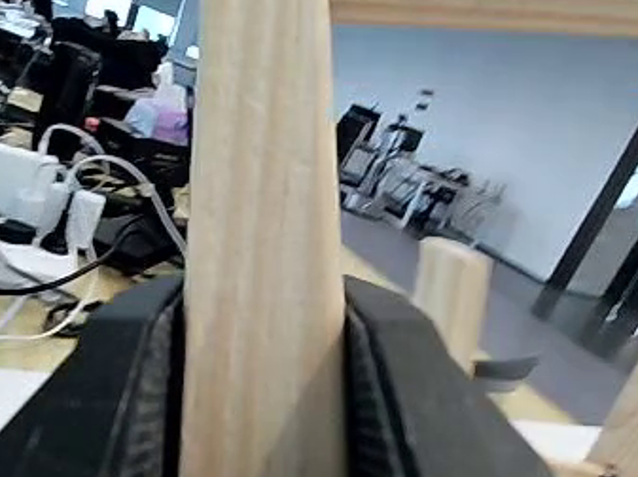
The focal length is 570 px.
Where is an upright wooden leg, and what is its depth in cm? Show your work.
Position in the image: (265, 70)
Edges: (186, 260), (341, 258)
Apparent span = sqrt((341 - 186)^2 + (260 - 258)^2) = 155 px
Actual span: about 2.2 cm
Depth = focal length * actual span / apparent span = 570 * 2.2 / 155 = 8.1 cm
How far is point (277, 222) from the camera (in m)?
0.080
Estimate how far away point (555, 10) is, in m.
0.121
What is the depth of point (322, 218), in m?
0.080
